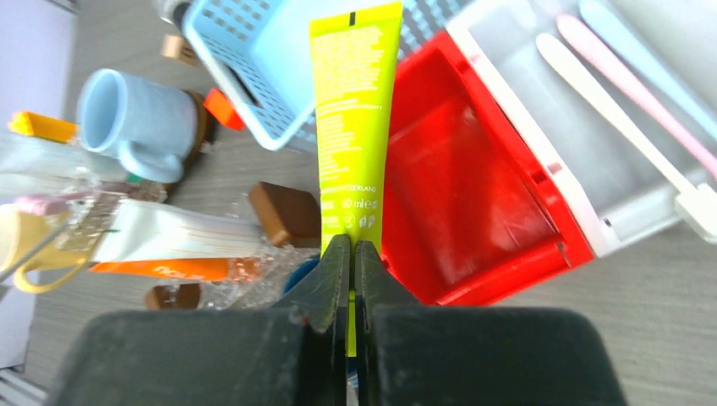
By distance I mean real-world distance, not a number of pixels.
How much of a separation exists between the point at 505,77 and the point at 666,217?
15.6 centimetres

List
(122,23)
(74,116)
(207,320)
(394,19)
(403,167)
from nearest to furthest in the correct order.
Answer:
(207,320) < (394,19) < (403,167) < (122,23) < (74,116)

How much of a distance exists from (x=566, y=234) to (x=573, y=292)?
0.069 metres

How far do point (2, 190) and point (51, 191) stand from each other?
39 mm

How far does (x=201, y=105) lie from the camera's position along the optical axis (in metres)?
0.445

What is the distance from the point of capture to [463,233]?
304 millimetres

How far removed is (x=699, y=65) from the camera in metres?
0.216

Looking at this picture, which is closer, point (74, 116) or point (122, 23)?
point (122, 23)

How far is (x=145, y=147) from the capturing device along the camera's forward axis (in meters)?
0.399

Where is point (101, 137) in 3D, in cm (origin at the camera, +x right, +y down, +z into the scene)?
(-29.9, -7.7, 41.6)

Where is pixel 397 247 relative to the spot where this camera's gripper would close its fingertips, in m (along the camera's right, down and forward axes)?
(0.030, 0.015, 0.121)

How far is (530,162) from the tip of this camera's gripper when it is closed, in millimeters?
130

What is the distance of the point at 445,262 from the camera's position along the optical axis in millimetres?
308

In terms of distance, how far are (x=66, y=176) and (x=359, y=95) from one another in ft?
1.382

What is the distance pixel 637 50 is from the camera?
0.237m

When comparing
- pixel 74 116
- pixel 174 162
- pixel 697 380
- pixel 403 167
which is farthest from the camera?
pixel 74 116

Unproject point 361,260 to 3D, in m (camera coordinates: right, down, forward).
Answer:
(0.000, 0.017, 0.115)

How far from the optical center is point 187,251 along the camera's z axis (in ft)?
0.893

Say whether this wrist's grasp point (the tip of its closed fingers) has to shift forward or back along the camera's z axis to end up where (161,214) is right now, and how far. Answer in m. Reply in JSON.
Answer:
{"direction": "forward", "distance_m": 0.095}

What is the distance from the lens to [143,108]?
1.262 ft

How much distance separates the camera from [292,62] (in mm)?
414

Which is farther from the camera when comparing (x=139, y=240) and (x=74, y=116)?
(x=74, y=116)

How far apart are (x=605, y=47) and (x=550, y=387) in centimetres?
29.7

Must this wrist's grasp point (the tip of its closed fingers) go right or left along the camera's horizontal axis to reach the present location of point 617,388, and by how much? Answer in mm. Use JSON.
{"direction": "right", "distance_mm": 25}

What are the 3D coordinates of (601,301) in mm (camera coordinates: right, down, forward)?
(170, 69, 255)

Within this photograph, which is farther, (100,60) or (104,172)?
(100,60)

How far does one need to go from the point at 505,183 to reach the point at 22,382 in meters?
0.837
